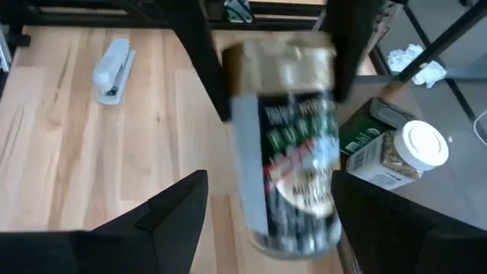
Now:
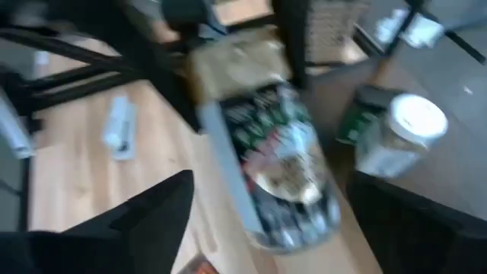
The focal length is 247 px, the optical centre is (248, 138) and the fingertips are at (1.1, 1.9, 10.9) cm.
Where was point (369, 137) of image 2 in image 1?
[368, 151]
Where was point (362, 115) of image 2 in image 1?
[368, 129]
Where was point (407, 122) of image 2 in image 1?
[414, 146]
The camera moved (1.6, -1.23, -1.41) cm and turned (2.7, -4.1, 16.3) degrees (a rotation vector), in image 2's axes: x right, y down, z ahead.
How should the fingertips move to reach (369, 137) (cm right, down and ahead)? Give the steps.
In image 1: (368, 151)
Lens distortion: small
Without the rotation = (368, 151) rotated by (-2.7, 4.1, -16.3) degrees = (391, 125)
Parallax in x = 391 - 369 = 22 px
Pixels from centre = 391 - 248 = 143 px
Depth = (focal length × move right - pixels from centre × move ahead) / parallax = (247 × 1.6 - 143 × (-1.41)) / 22 = (395.2 - (-201.63)) / 22 = 596.83 / 22 = 27.1 cm
Right of the camera = (x - centre x) × depth / focal length = (369 - 248) × 27.1 / 247 = 13.3 cm
Down from the camera = (y - centre y) × depth / focal length = (137 - 138) × 27.1 / 247 = -0.1 cm
From the fingertips = (right, down, depth) - fingertips = (13.3, -0.1, 27.1) - (1.1, 1.9, 10.9) = (12.2, -2.0, 16.2) cm
Would the fingertips close on that exact spot? no
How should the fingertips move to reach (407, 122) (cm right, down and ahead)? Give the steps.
In image 1: (414, 146)
Lens distortion: small
Without the rotation = (414, 146) rotated by (-2.7, 4.1, -16.3) degrees = (437, 106)
Parallax in x = 437 - 407 = 30 px
Pixels from centre = 437 - 248 = 189 px
Depth = (focal length × move right - pixels from centre × move ahead) / parallax = (247 × 1.6 - 189 × (-1.41)) / 30 = (395.2 - (-266.49)) / 30 = 661.69 / 30 = 22.1 cm
Right of the camera ≈ 14.4 cm
Down from the camera ≈ -1.5 cm
From the fingertips = (right, down, depth) - fingertips = (14.4, -1.5, 22.1) - (1.1, 1.9, 10.9) = (13.3, -3.4, 11.2) cm
Would the fingertips close on that exact spot? no
